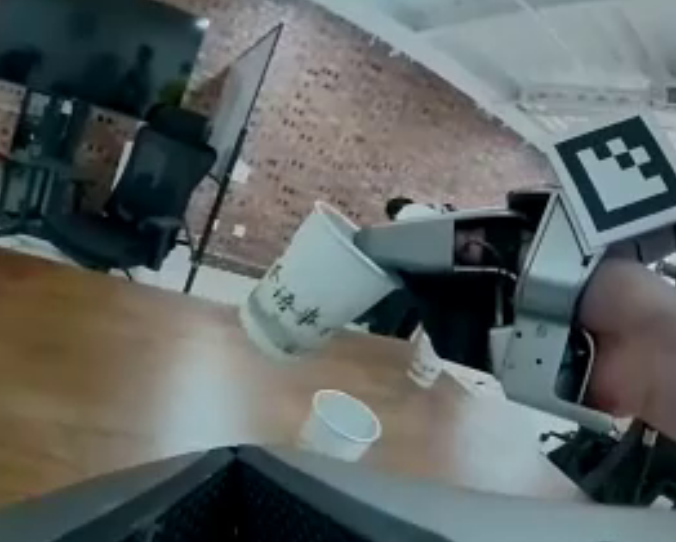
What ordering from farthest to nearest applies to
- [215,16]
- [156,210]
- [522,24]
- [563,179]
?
[522,24]
[215,16]
[156,210]
[563,179]

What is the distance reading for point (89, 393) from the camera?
343mm

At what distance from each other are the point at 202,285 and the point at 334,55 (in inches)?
89.31

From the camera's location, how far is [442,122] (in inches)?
155.18

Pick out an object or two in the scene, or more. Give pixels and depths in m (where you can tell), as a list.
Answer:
- held cup (313, 282): 0.213 m
- standing cup (341, 424)

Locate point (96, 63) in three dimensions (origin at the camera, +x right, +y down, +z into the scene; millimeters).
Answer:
(-1279, -1158, 1686)

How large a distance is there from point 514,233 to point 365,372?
562 millimetres

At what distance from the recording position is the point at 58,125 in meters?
1.945

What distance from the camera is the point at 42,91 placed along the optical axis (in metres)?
1.587

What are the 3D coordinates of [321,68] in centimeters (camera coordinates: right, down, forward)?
(-8.8, -174.6, 313.8)

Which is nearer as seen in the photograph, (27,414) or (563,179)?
(563,179)

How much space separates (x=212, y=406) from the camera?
17.16 inches

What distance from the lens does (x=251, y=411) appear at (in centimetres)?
46.3

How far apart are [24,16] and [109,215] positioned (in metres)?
1.234

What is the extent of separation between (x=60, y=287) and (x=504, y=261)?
58.1cm

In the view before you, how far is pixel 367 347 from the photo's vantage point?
0.872 m

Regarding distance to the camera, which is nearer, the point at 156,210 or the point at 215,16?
the point at 156,210

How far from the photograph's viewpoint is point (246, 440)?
1.342 feet
